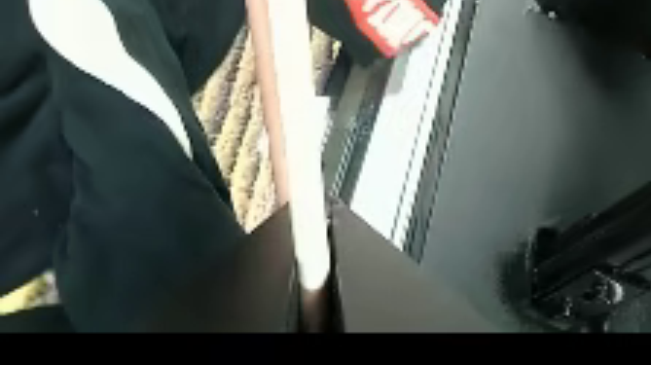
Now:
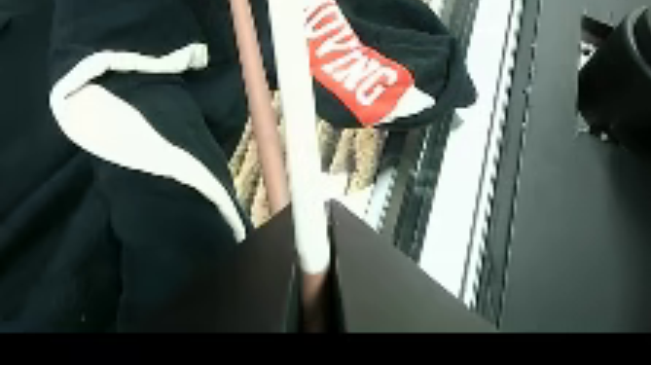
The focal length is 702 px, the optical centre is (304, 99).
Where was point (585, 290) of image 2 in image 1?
[522, 145]
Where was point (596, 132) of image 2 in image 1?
[545, 11]
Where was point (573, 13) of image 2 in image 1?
out of view
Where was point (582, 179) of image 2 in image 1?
[528, 52]
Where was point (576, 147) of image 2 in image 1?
[524, 23]
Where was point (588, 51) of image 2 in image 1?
out of view
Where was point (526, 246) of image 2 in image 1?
[472, 107]
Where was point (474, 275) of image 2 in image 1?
[422, 129]
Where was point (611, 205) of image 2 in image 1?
[553, 75]
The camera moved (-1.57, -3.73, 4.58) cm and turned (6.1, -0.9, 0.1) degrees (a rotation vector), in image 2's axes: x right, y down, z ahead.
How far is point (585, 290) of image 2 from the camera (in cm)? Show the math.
Match in image 1: (522, 145)
Lens distortion: small
Without the rotation = (522, 145) rotated by (-6.1, 0.9, -0.1) degrees = (537, 221)
Shift in y = 221 - 290 = -69 px
Pixels from centre = 221 - 99 = 122 px
Depth = (focal length * move down - pixels from centre * move ahead) / shift = (702 * (-3.73) - 122 * 4.58) / (-69) = (-2618.46 - 558.76) / (-69) = -3177.22 / (-69) = 46.0 cm
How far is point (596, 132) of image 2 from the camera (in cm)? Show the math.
Match in image 1: (545, 11)
Lens distortion: small
Without the rotation = (545, 11) rotated by (-6.1, 0.9, -0.1) degrees = (555, 85)
Shift in y = 85 - 132 = -47 px
Pixels from centre = 85 - 99 = -14 px
Depth = (focal length * move down - pixels from centre * move ahead) / shift = (702 * (-3.73) - (-14) * 4.58) / (-47) = (-2618.46 - (-64.12)) / (-47) = -2554.34 / (-47) = 54.3 cm
